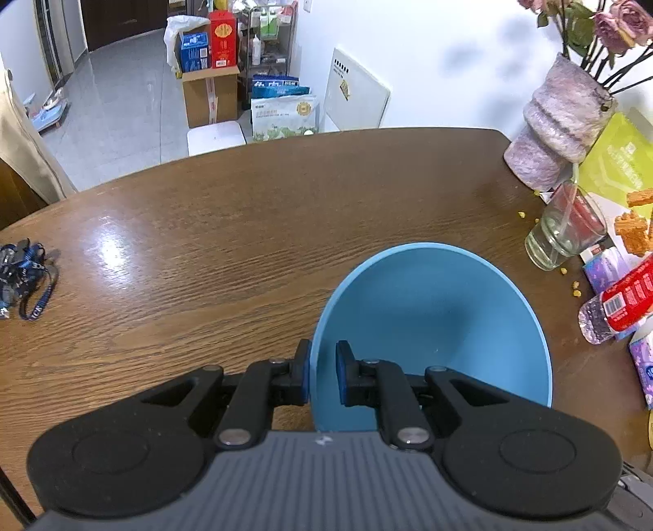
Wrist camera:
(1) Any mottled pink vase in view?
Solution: Yep
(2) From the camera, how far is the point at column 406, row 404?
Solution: 7.2 cm
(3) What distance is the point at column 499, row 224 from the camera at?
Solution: 37.4 cm
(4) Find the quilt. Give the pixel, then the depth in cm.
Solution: No quilt in this image
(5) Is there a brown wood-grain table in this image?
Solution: Yep
